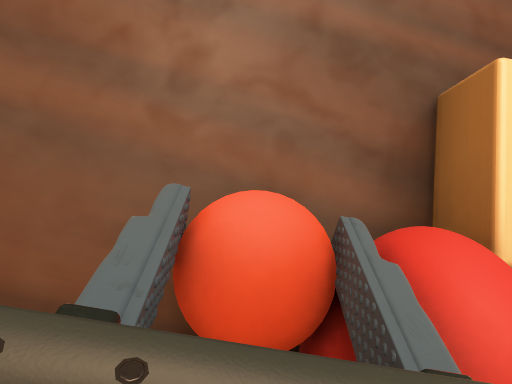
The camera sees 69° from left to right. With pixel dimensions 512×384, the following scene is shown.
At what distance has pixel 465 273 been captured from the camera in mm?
125

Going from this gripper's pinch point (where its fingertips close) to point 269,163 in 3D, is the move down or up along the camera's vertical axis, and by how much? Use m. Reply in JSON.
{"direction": "up", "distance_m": 0.028}

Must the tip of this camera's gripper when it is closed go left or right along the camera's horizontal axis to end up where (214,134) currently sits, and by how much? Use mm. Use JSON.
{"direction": "left", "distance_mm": 25}

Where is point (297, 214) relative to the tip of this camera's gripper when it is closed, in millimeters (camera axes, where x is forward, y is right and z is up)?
(-14, 13, 4)

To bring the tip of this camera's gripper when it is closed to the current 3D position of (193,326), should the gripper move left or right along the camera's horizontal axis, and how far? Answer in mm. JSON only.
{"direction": "left", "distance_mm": 24}

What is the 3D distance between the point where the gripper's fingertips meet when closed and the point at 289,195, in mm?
55

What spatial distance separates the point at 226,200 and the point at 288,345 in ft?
0.184

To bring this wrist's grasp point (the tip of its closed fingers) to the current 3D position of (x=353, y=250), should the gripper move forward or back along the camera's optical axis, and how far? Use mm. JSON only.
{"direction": "back", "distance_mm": 24}

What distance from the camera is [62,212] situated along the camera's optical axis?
0.187 metres

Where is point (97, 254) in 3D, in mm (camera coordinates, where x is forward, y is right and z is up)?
(186, -79, -31)

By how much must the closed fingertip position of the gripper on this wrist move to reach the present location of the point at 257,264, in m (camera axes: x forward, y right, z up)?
(-0.019, -0.002, -0.013)

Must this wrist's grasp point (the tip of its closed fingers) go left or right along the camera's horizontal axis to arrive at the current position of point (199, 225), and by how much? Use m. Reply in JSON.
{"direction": "left", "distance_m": 0.023}

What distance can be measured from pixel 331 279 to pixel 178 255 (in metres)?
0.056

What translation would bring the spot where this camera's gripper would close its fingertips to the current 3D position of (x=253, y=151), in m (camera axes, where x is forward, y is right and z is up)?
(0.052, -0.004, 0.034)

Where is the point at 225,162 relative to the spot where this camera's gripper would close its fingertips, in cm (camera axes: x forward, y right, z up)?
(4.9, -1.9, 2.8)

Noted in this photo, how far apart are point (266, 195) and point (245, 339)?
2.01 inches

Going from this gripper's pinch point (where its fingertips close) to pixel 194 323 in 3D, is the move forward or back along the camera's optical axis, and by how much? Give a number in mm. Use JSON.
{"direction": "back", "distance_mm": 21}

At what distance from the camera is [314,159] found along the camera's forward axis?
0.684 feet

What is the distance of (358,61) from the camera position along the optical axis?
22.1 centimetres

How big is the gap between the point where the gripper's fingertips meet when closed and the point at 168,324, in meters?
0.078
